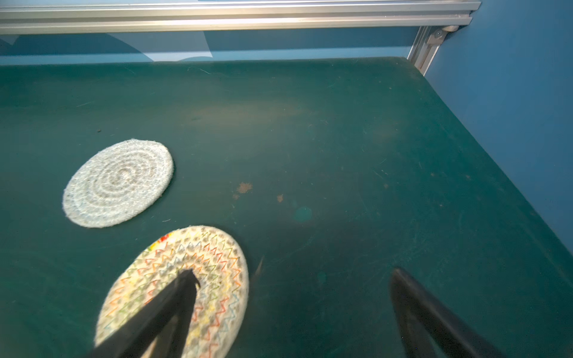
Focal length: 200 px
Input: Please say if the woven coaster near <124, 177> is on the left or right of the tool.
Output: left
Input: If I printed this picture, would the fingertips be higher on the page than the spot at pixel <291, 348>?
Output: yes
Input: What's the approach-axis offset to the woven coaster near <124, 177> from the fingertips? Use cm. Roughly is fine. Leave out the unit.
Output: 13
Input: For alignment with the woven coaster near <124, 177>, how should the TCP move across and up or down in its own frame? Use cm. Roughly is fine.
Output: 18 left, 2 down
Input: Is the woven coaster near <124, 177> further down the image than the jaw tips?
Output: no
